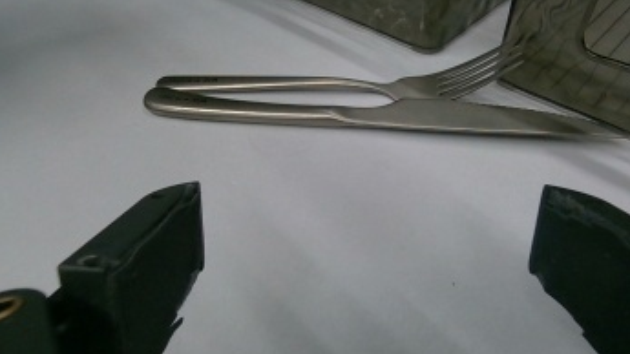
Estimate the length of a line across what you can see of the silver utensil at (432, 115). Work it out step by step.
Physical size ≈ 21.7 cm
Edges: (144, 101), (591, 123)
Apparent size = √((591 - 144)² + (123 - 101)²) = 448 px
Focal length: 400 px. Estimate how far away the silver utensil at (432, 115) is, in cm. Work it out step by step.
Distance from the camera = focal length × physical size / apparent size = 400 × 21.7 / 448 = 19.4 cm
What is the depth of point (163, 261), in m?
0.072
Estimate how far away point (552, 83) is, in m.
0.183
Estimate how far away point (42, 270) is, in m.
0.154
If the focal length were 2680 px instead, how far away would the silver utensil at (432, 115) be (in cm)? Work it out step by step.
Distance from the camera = focal length × physical size / apparent size = 2680 × 21.7 / 448 = 129.8 cm
